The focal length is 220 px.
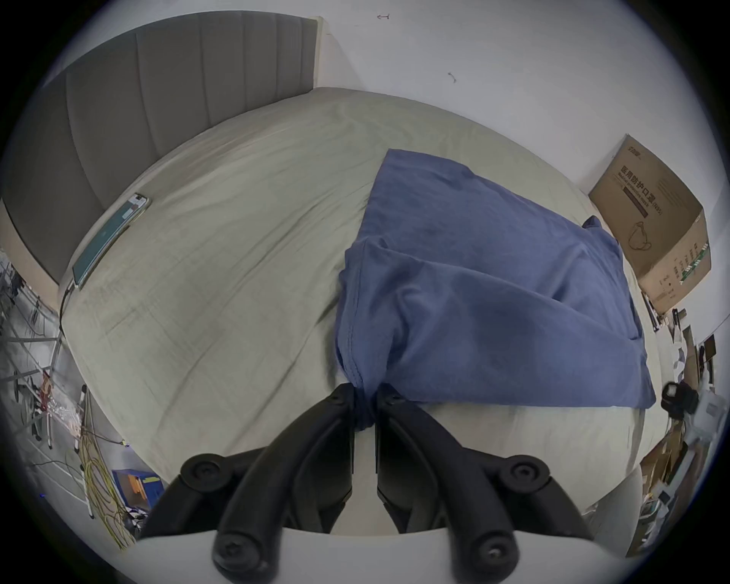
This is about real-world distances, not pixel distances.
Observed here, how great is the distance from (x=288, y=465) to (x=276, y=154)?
1.125 ft

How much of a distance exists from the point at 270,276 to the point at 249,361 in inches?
2.58

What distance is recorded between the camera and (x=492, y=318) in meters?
0.151

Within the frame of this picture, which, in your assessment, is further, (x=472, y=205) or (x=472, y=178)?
(x=472, y=178)

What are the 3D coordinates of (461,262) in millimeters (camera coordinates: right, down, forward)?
(88, -28, 184)

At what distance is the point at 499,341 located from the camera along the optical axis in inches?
5.70

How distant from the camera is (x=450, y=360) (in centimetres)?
13.8

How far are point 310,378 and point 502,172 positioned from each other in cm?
49.8

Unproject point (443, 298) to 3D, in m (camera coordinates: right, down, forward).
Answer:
(0.059, 0.004, 0.157)

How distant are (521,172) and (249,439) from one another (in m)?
0.672

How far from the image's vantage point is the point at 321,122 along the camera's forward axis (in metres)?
0.340

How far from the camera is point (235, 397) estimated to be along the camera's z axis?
107mm

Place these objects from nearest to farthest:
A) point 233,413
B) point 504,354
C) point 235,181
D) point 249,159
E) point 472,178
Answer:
point 233,413 < point 504,354 < point 235,181 < point 249,159 < point 472,178

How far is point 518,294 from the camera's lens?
153 mm

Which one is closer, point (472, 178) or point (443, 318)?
point (443, 318)

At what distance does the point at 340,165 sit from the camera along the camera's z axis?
9.78 inches

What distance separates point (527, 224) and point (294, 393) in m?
0.340

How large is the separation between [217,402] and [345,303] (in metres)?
0.107

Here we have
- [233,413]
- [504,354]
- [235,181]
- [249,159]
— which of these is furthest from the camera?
[249,159]

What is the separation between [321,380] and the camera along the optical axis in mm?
122

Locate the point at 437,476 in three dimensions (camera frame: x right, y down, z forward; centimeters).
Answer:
(1.9, 5.0, 4.2)

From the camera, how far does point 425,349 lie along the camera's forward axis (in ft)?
0.457

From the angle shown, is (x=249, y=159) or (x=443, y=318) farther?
(x=249, y=159)
